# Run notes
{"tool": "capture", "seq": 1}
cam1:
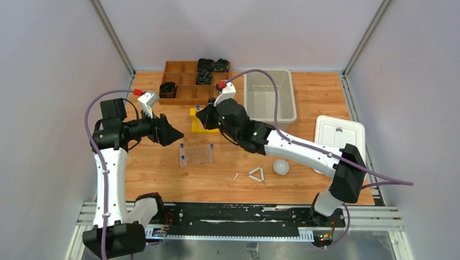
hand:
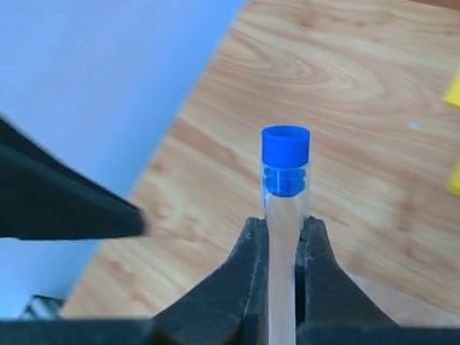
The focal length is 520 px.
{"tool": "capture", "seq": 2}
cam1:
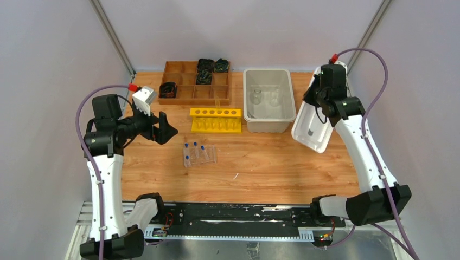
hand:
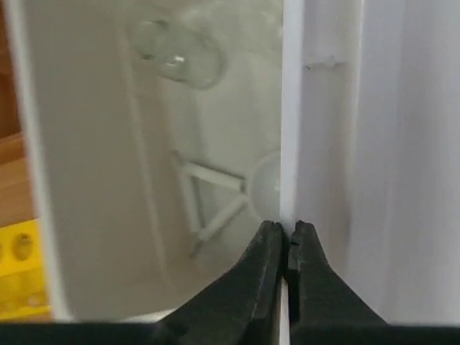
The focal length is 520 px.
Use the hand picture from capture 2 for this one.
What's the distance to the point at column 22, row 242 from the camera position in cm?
44.7 cm
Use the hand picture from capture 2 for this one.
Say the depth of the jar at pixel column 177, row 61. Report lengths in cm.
45.8 cm
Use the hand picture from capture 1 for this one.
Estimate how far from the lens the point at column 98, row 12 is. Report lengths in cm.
58.5 cm
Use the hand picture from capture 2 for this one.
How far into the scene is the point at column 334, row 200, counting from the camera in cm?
13.7 cm
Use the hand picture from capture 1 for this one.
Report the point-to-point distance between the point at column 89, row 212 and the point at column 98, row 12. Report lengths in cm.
40.4 cm
